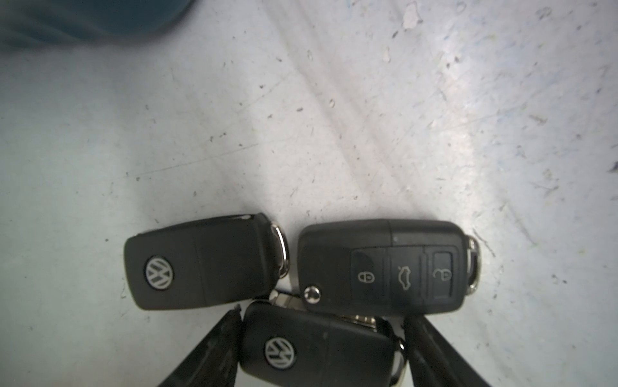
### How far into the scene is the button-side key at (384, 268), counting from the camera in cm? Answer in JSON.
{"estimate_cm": 7.7}

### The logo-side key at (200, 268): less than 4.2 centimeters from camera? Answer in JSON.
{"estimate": false}

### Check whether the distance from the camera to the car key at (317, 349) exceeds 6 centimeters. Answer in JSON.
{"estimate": true}

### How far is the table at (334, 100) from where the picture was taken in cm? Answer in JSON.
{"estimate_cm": 8.8}

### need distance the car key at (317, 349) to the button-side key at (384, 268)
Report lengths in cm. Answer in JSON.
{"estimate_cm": 3.8}

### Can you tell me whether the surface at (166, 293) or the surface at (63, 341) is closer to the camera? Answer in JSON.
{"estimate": "surface at (166, 293)"}

